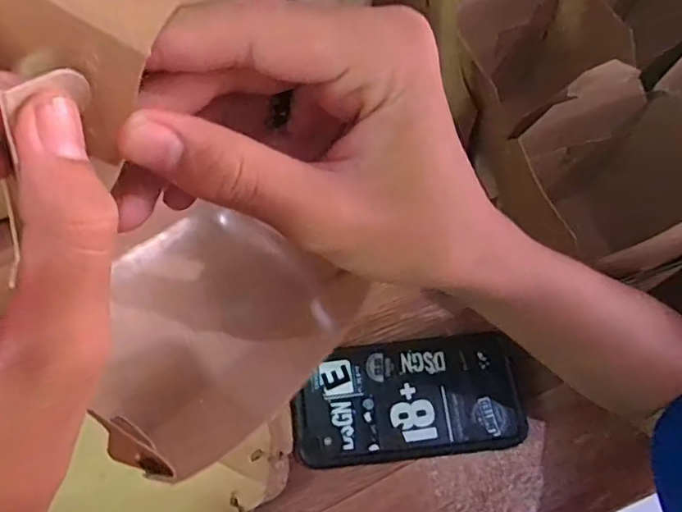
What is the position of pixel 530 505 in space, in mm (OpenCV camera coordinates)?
(118, 155, 347)

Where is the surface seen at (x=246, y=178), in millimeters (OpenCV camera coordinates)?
(-23, -19, 138)

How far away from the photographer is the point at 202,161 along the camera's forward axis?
13.4 cm

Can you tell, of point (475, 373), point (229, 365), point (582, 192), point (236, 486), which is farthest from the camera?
point (582, 192)

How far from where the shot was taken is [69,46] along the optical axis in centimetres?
12.2

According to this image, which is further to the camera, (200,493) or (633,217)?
(633,217)

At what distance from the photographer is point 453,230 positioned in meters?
0.163

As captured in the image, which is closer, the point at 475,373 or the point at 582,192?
the point at 475,373

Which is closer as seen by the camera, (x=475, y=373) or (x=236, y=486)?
(x=236, y=486)

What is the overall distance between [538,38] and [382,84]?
32.2 centimetres

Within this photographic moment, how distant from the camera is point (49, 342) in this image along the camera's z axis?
11.9 centimetres

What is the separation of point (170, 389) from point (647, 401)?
24.1cm

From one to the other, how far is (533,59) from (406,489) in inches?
12.60

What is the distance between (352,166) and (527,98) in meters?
0.335

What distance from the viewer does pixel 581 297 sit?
223 millimetres

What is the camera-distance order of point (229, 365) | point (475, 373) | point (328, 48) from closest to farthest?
point (328, 48), point (229, 365), point (475, 373)

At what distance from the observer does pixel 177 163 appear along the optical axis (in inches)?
5.26

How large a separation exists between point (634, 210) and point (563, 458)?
17.0 centimetres

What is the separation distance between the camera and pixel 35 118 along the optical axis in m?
0.114

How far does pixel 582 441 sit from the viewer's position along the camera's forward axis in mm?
360

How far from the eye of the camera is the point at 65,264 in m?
0.116

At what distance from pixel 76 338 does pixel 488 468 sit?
0.988 ft

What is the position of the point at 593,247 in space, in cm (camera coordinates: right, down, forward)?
(19.1, -0.7, 42.2)
